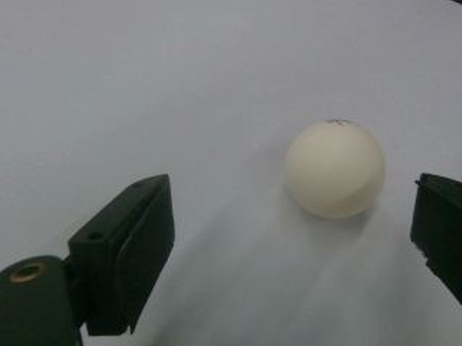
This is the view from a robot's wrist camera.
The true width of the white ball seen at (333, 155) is 0.04 m.
